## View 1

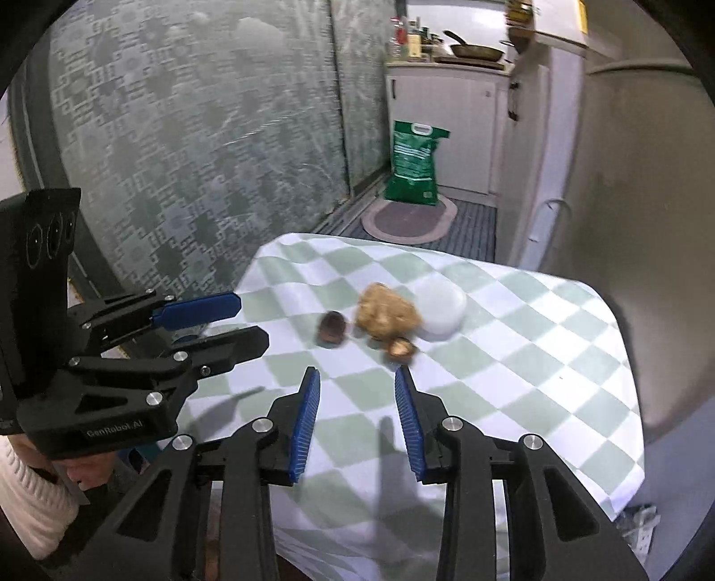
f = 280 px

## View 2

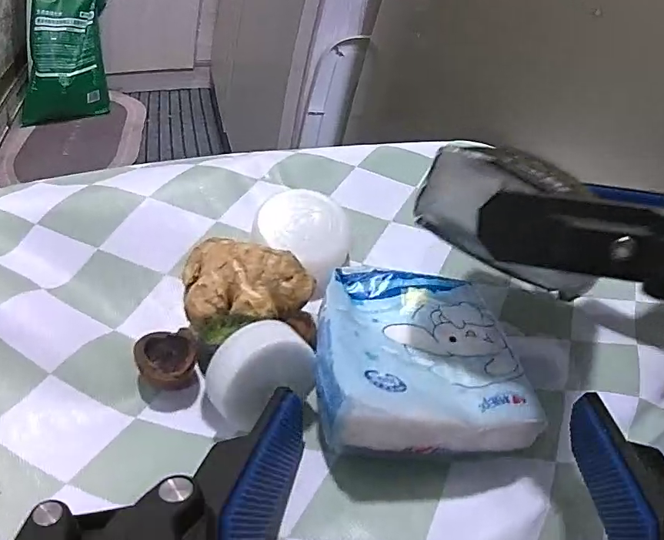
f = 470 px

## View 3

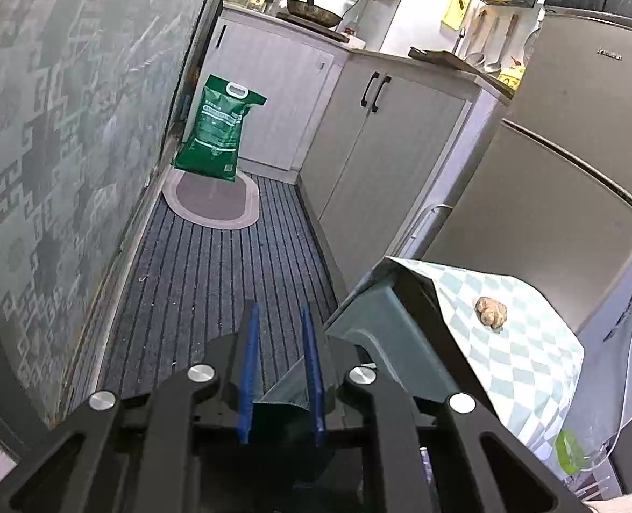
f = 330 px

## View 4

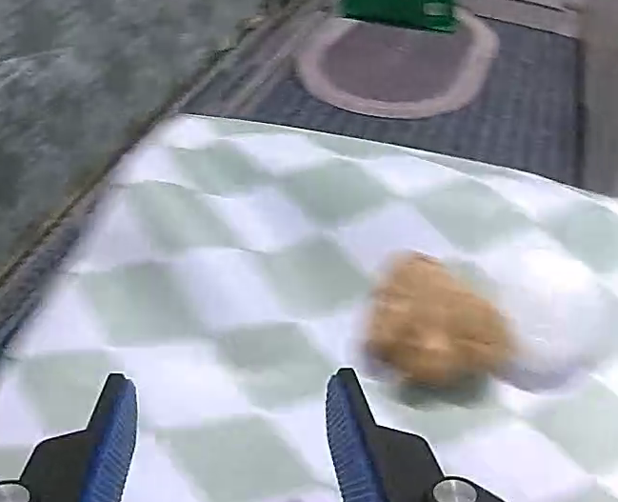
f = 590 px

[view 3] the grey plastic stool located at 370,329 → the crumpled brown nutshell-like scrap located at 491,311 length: 14.2 cm
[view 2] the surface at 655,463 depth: 7.5 cm
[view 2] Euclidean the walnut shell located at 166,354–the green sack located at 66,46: 124.1 cm
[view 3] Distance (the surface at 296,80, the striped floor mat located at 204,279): 95.3 cm
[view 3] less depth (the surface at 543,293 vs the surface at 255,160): The surface at 543,293
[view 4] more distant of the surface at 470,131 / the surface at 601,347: The surface at 470,131
